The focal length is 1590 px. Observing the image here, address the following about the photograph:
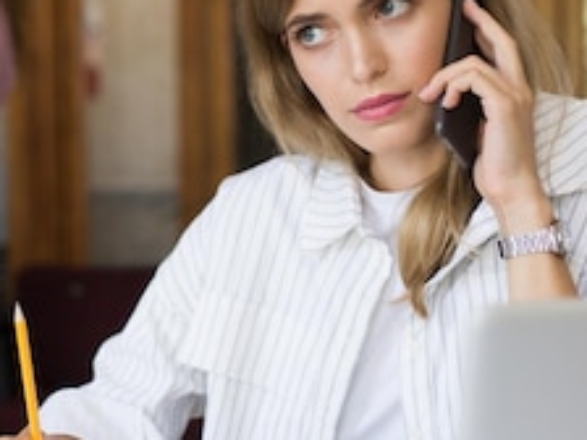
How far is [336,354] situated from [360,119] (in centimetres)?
23

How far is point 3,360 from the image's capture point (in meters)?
4.58

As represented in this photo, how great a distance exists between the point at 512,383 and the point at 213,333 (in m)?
0.80

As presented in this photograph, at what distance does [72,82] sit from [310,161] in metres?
3.46

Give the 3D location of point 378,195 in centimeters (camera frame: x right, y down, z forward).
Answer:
(8, -3, 161)

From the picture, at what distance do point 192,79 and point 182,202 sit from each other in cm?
39

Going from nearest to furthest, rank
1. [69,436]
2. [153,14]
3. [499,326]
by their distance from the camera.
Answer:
[499,326] < [69,436] < [153,14]

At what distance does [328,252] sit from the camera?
1.57 metres

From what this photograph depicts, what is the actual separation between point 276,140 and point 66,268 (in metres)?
2.67

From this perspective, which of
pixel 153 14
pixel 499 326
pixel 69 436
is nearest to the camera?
pixel 499 326

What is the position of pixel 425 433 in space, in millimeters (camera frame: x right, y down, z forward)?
(119, 193, 1461)

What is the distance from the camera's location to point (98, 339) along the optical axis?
13.6 ft

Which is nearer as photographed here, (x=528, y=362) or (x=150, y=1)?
(x=528, y=362)

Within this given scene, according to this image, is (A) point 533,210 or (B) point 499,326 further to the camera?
(A) point 533,210

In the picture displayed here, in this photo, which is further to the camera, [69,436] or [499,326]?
[69,436]

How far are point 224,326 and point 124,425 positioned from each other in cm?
15

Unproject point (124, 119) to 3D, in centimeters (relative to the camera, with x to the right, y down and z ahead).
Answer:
(-54, -32, 502)

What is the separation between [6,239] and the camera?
16.6 ft

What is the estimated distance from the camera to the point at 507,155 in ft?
4.79

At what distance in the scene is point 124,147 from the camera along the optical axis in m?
5.03

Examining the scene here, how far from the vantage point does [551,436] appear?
789 mm

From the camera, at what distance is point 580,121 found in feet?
5.11

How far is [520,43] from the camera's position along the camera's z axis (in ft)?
5.28
